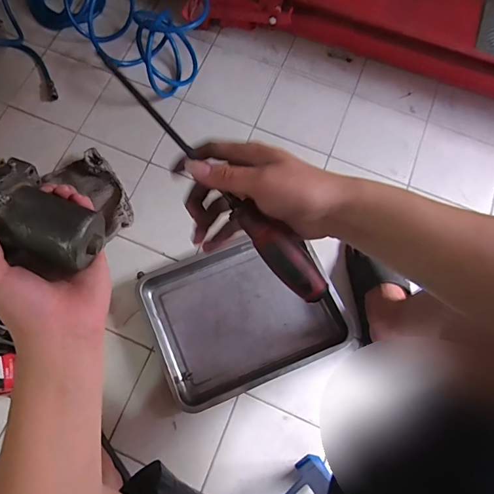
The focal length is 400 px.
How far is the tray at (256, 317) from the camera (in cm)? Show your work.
Opposite edges: (158, 347), (333, 286)
True size ≈ 39.4 cm
Apparent size = √((333 - 158)² + (347 - 286)²) = 185 px
Distance from the camera = focal length × true size / apparent size = 400 × 39.4 / 185 = 85.2 cm
